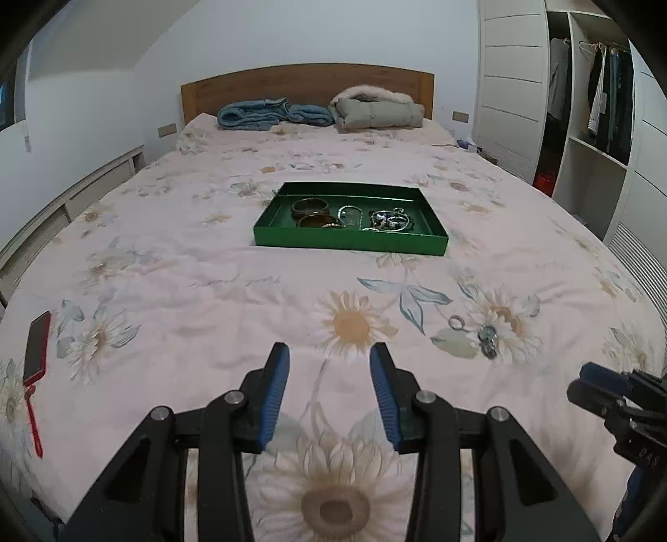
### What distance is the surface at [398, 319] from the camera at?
0.279 m

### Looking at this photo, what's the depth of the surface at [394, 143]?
1.073 m

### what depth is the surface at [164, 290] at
0.317 m

